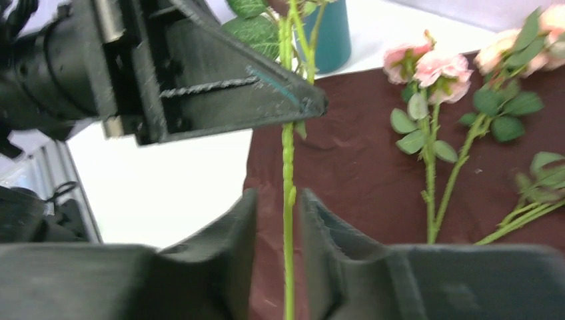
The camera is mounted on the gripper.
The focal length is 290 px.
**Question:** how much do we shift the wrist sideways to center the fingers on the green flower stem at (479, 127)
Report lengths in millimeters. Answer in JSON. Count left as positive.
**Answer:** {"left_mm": -260}

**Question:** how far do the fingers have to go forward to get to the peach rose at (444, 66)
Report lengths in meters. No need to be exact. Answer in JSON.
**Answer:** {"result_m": 0.27}

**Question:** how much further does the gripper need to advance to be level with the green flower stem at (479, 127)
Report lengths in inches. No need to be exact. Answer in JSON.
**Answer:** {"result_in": 7}

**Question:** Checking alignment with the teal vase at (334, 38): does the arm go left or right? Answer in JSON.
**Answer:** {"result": "right"}

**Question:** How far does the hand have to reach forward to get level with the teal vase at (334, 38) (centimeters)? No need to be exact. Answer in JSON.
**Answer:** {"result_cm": 36}

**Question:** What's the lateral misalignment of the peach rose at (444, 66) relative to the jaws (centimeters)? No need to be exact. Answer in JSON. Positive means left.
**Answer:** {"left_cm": -23}

